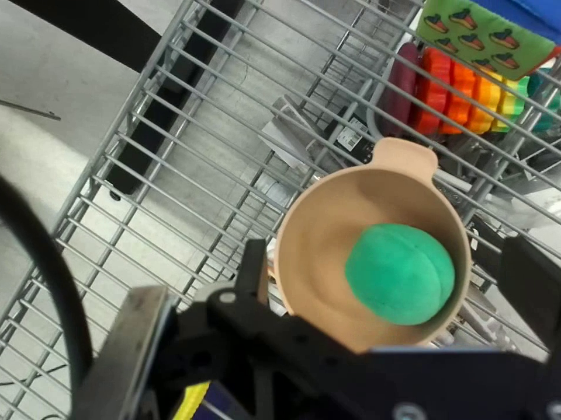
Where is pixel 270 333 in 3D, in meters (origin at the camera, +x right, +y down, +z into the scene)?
(-0.002, 0.026, 0.090)

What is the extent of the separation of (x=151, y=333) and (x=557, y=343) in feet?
0.285

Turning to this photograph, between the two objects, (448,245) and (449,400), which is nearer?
(449,400)

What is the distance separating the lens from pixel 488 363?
8.8 cm

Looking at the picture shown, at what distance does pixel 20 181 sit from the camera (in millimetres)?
1175

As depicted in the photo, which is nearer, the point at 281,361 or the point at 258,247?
the point at 281,361

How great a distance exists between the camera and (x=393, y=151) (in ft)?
0.814

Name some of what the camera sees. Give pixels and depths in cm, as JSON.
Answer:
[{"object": "plushy", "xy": [400, 274], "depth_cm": 25.0}]

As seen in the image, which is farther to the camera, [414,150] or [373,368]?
[414,150]

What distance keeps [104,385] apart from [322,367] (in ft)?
0.134

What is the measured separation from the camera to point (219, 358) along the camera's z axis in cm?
11.8

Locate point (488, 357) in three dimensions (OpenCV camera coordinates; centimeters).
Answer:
(4.5, 3.2, 9.0)

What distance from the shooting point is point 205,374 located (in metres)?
0.117

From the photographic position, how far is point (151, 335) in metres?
0.096

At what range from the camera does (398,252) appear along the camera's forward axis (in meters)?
0.254

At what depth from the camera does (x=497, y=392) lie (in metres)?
0.080

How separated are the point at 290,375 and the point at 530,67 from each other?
24.4 cm

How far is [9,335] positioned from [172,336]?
0.358 m
